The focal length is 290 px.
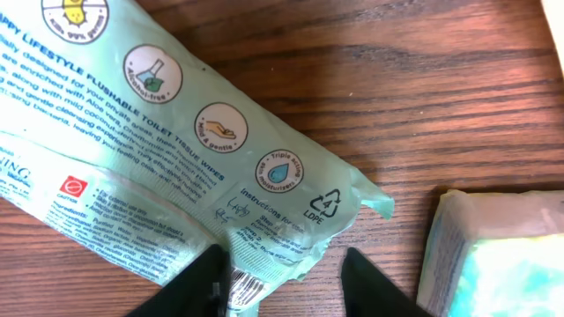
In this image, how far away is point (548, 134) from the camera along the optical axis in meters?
0.091

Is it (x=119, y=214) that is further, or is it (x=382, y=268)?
(x=382, y=268)

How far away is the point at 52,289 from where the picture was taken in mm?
134

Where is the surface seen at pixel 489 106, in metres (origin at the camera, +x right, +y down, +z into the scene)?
(0.065, -0.017, 0.089)

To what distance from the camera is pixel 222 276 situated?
84 mm

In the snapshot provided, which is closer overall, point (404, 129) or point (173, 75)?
point (173, 75)

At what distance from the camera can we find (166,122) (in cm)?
7.5

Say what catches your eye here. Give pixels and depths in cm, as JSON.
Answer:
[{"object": "wooden counter", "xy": [423, 98], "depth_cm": 8.9}, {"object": "smaller pack", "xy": [493, 251], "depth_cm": 7.7}]

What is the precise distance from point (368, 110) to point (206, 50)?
0.054 meters

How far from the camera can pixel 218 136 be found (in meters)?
0.077

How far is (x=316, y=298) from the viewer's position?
0.127m

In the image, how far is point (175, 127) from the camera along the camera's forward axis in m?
0.075

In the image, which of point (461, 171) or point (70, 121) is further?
point (461, 171)

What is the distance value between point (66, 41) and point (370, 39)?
79 mm

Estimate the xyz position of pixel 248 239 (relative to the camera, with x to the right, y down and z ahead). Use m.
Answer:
(-0.011, 0.025, 0.088)

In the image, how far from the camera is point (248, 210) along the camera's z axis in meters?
0.084

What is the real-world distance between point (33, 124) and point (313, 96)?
0.258ft

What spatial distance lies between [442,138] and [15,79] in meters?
0.123
